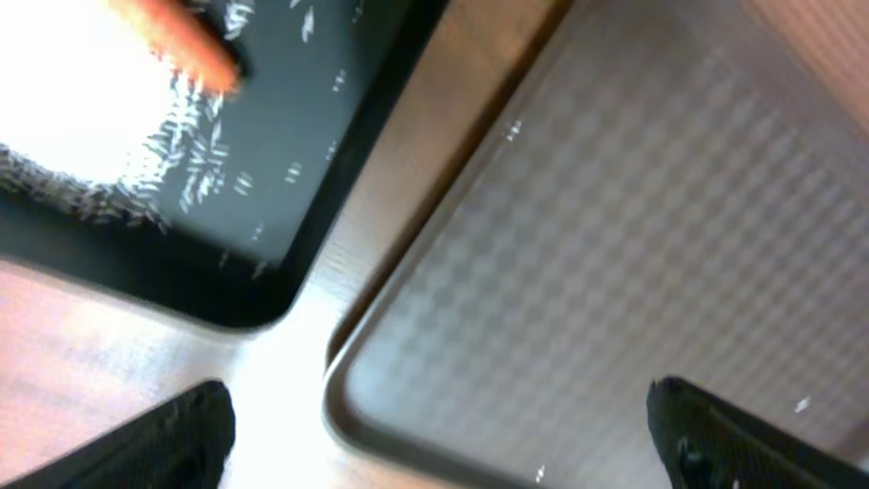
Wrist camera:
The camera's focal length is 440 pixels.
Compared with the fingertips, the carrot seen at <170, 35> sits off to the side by 100 mm to the left.
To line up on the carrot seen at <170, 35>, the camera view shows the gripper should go up.
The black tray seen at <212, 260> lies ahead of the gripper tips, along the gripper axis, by 115 mm.
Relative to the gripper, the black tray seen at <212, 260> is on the left.
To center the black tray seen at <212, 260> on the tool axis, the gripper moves 108 mm to the left and 27 mm down.
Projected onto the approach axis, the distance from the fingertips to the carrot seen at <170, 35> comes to 111 mm.
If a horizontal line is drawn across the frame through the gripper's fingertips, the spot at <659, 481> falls below it.
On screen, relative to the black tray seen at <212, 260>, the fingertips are lower.
